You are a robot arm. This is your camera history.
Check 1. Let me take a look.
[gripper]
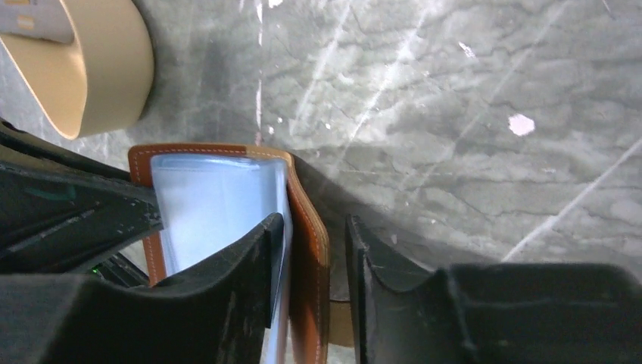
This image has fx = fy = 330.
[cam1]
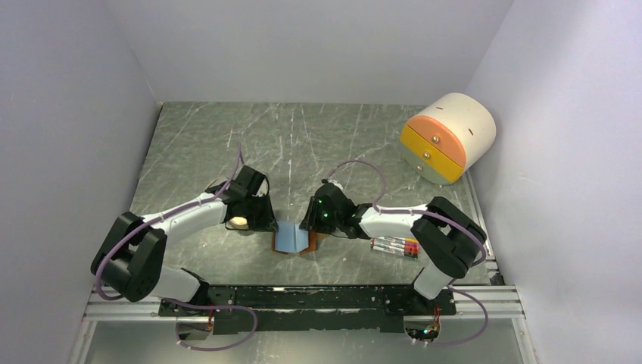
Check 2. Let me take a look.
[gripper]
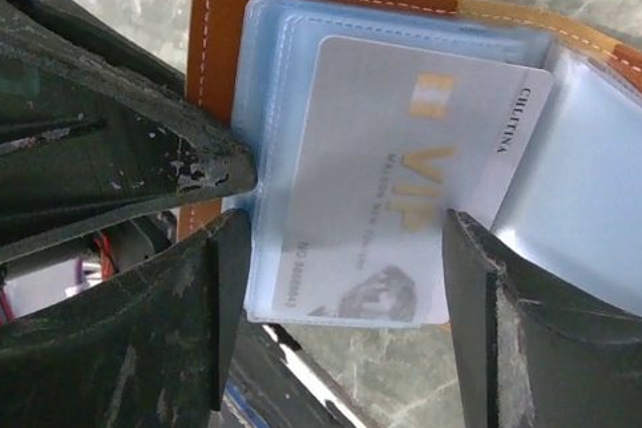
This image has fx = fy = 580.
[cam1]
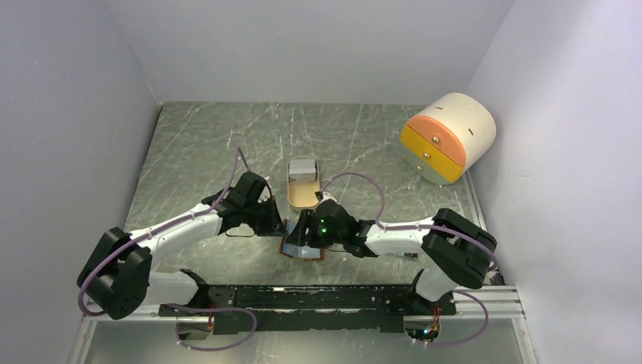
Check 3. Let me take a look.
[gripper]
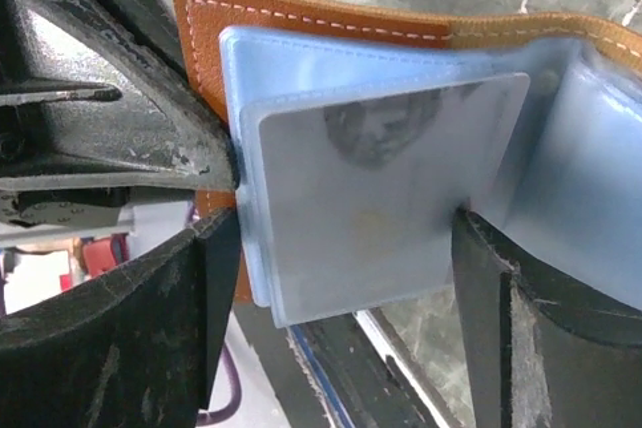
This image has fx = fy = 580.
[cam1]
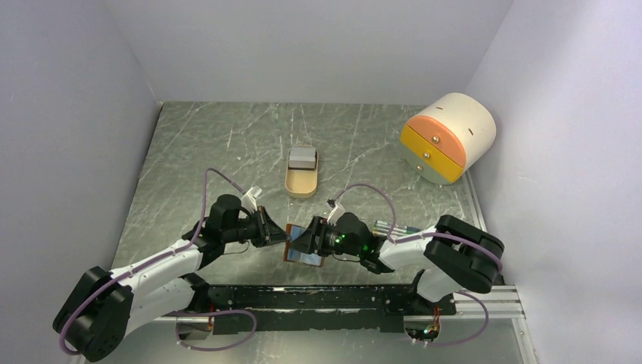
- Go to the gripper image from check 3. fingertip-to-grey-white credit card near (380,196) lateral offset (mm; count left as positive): -9
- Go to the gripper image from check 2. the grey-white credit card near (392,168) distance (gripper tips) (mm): 22
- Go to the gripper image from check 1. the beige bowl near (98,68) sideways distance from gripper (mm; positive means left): 119
